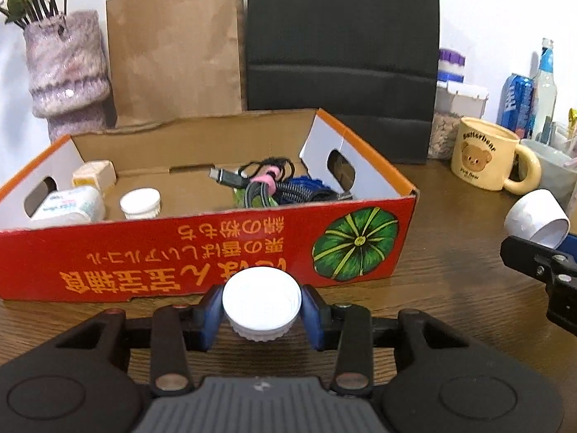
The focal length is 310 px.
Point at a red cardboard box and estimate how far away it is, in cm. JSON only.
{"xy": [191, 259], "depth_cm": 17.8}
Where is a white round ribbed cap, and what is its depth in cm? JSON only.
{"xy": [262, 312], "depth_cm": 12.5}
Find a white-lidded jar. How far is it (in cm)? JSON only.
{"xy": [141, 203], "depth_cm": 28.1}
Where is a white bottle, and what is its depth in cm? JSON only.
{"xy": [71, 205], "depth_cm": 22.5}
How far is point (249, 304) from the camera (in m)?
0.128
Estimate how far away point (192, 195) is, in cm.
32.6
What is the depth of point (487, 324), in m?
0.167
